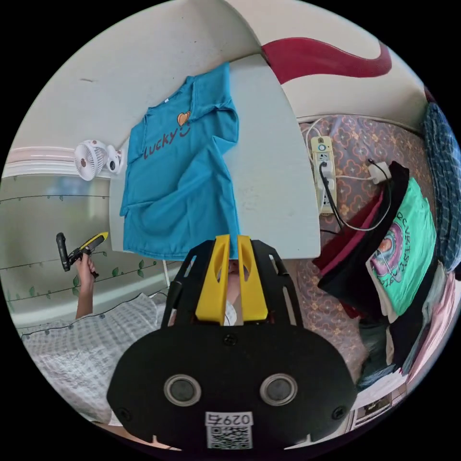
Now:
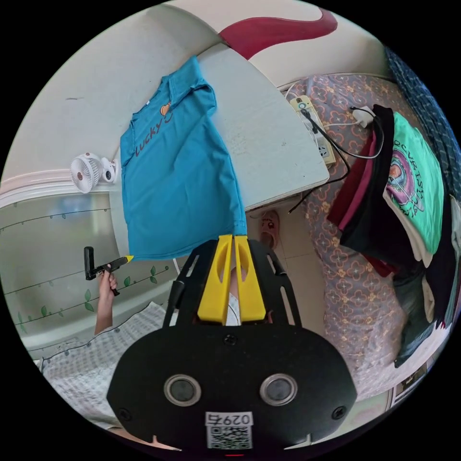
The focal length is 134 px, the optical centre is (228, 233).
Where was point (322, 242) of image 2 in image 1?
[304, 277]
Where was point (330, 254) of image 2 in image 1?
[308, 288]
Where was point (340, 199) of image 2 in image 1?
[329, 247]
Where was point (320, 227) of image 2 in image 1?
[305, 264]
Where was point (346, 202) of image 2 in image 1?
[333, 252]
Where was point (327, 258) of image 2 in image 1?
[305, 290]
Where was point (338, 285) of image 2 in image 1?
[309, 315]
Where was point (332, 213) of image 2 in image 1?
[318, 259]
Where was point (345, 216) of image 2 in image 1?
[329, 265]
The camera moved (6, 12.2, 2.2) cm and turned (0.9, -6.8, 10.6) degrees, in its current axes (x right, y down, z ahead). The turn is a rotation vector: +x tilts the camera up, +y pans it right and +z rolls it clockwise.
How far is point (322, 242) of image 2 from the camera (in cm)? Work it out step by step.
Match in image 1: (304, 277)
Lens distortion: too large to triangulate
Depth ≈ 58.8 cm
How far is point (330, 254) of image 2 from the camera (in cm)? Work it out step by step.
Match in image 1: (308, 288)
Lens distortion: too large to triangulate
Depth ≈ 56.3 cm
